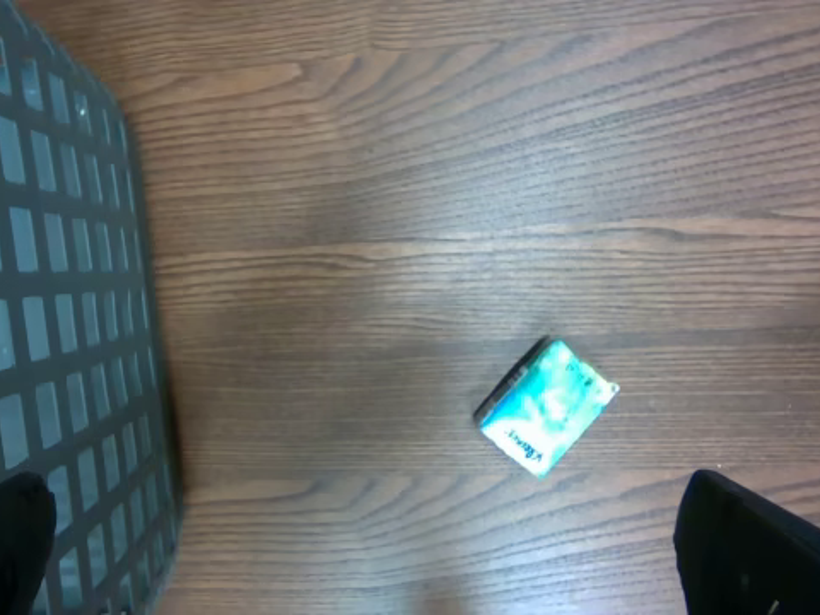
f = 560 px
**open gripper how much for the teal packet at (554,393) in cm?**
Just about 7 centimeters.

